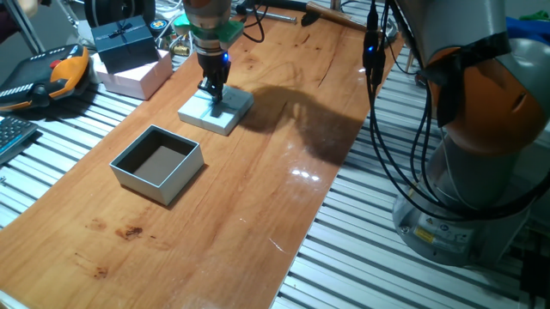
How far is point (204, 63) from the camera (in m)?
0.95
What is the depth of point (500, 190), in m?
0.65
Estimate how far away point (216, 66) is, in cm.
95.2
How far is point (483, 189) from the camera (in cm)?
65.0
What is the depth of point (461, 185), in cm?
65.9
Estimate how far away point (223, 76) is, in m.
1.03
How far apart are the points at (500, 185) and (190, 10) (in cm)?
68.1
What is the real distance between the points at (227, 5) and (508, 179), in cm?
63.2
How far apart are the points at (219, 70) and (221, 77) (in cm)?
3.3
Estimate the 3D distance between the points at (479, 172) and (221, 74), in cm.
64.8
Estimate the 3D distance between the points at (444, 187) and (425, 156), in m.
0.07
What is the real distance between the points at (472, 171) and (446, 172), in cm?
3.9
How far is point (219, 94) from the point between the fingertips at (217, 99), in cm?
1.4
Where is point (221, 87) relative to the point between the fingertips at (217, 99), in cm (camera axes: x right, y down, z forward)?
1.2, -2.9, -2.1
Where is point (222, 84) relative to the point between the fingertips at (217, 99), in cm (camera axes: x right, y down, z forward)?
1.5, -3.5, -2.8
